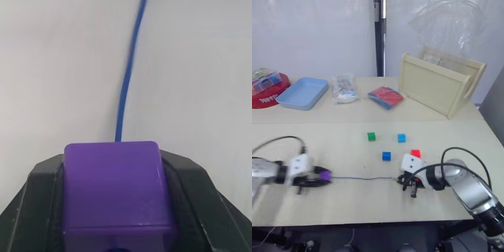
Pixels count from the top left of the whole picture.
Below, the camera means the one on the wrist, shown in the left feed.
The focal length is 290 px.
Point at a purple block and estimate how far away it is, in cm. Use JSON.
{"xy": [119, 205], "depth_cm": 7.4}
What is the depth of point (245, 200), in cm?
9.9
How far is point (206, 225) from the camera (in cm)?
6.1
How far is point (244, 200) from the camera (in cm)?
9.9
